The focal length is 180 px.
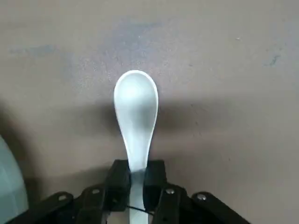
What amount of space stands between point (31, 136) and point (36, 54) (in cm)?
7.4

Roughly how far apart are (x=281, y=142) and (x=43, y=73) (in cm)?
22.3

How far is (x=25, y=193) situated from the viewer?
0.155 metres

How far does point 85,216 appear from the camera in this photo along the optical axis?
7.8 centimetres

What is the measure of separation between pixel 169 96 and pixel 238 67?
0.065 metres

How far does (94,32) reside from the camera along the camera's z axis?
6.03 inches

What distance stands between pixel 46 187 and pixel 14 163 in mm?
38

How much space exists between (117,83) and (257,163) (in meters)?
0.147

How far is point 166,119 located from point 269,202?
128mm

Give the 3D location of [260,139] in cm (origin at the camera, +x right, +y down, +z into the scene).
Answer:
(10.1, 2.3, 16.4)

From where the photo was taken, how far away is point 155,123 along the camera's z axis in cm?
16.1

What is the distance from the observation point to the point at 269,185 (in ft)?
0.555

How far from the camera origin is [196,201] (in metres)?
0.094

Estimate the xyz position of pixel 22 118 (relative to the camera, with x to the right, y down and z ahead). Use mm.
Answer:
(-115, 4, 161)

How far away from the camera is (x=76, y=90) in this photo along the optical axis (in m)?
0.159

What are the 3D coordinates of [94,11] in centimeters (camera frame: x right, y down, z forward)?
(-4.8, -8.7, 15.1)

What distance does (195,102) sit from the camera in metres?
0.160

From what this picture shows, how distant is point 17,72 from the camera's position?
0.514 feet
